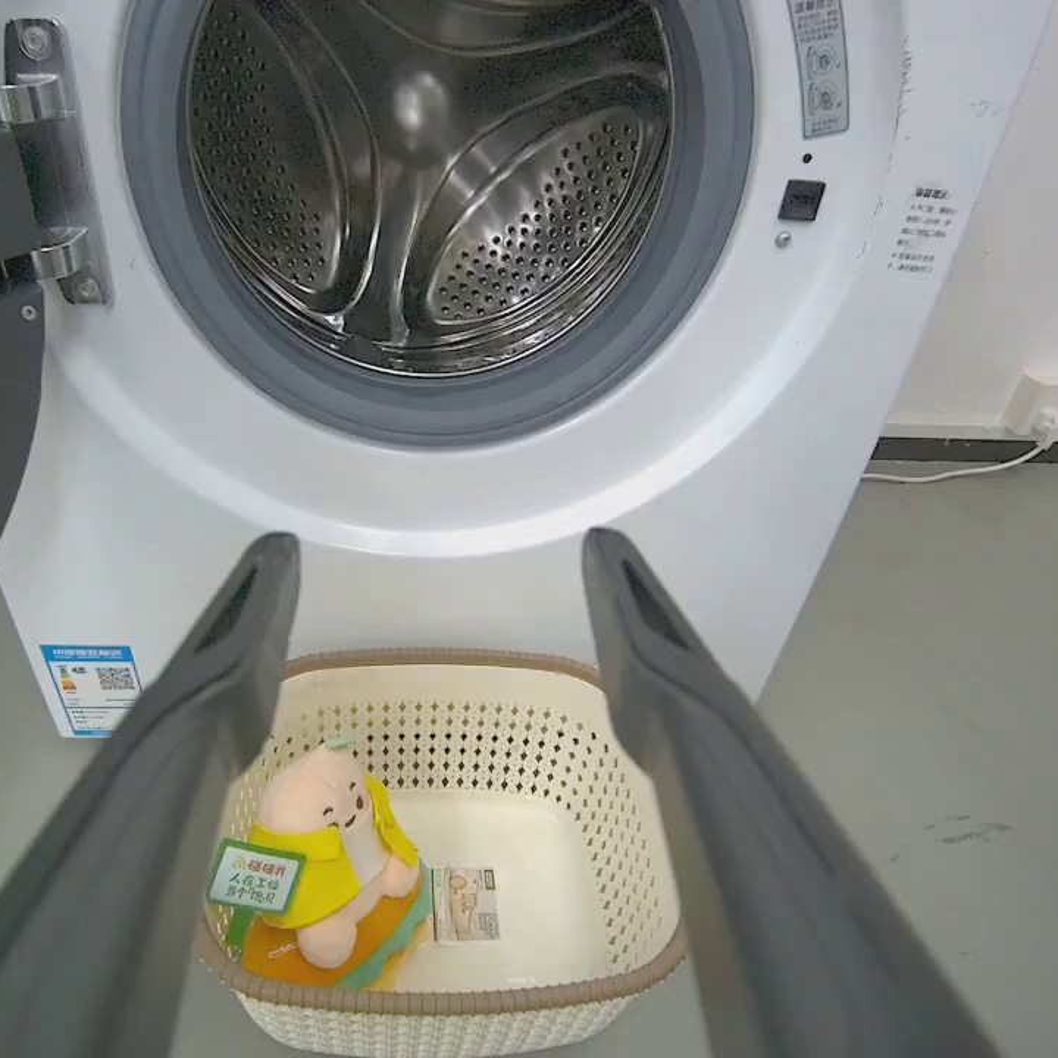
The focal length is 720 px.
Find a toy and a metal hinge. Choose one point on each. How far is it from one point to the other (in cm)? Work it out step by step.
Toy: pixel (324, 813), depth ≈ 44.2 cm
Metal hinge: pixel (36, 100), depth ≈ 34.6 cm
Difference across the image ≈ 40.9 cm
Depth difference = 44.2 - 34.6 = 9.6 cm
Straight-line distance = √(difference across the image² + depth difference²) = √(40.9² + 9.6²) = 42.0 cm
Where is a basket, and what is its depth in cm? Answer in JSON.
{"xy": [481, 732], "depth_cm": 57.9}
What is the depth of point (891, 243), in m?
0.399
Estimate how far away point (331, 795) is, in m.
0.447
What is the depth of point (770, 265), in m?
0.423
